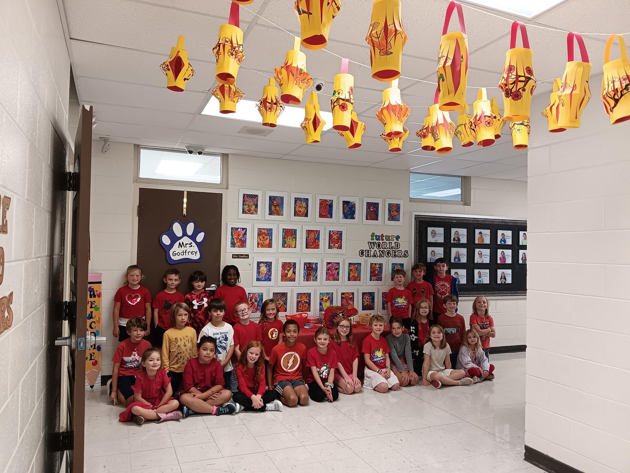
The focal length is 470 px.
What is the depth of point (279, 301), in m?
5.742
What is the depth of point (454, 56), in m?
1.323
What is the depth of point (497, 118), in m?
1.906
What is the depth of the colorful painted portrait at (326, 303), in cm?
600.8
